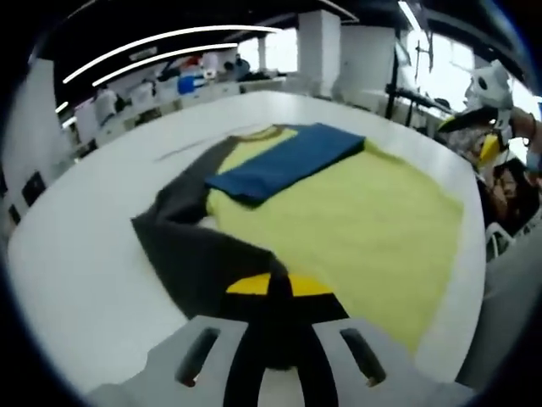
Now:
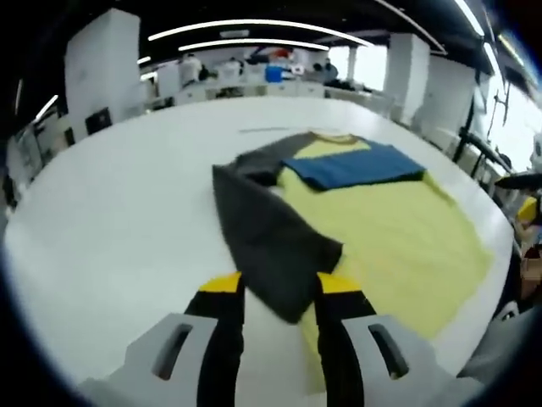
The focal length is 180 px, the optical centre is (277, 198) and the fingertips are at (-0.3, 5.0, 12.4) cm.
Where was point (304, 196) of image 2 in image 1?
[241, 216]
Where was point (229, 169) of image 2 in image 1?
[150, 216]
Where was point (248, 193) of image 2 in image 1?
[176, 239]
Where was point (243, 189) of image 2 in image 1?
[169, 236]
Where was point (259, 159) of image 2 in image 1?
[180, 190]
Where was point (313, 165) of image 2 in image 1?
[242, 176]
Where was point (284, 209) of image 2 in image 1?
[222, 243]
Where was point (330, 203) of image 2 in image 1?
[272, 214]
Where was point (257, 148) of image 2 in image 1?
[178, 175]
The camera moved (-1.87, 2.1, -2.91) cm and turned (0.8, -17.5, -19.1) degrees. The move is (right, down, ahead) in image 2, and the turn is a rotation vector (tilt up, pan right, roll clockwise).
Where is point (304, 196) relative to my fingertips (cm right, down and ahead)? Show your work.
Match in image 1: (241, 216)
Lens distortion: small
With the camera's turn undone = (241, 216) rotated by (-0.8, 17.5, 19.1) degrees = (291, 215)
Shift in y = 215 - 196 = 19 px
Pixels from centre = 215 - 198 = 17 px
Depth = (focal length * move down - pixels from centre * move ahead) / shift = (180 * 2.1 - 17 * (-2.91)) / 19 = (378 - (-49.47)) / 19 = 427.47 / 19 = 22.5 cm
Right of the camera = (x - centre x) * depth / focal length = (304 - 277) * 22.5 / 180 = 3.4 cm
Down from the camera = (y - centre y) * depth / focal length = (196 - 198) * 22.5 / 180 = -0.2 cm
Offset = (right, down, depth) - fingertips = (3.4, -0.2, 22.5) - (-0.3, 5.0, 12.4) = (3.7, -5.2, 10.1) cm
Would closing now pinch that exact spot? no
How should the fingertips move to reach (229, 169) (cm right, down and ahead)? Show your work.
Match in image 1: (150, 216)
Lens distortion: too large to triangulate
Depth: about 22.9 cm
Right of the camera: about -6.3 cm
Down from the camera: about -3.9 cm
Offset = (right, down, depth) - fingertips = (-6.3, -3.9, 22.9) - (-0.3, 5.0, 12.4) = (-6.0, -8.9, 10.5) cm
Would closing now pinch that exact spot? no
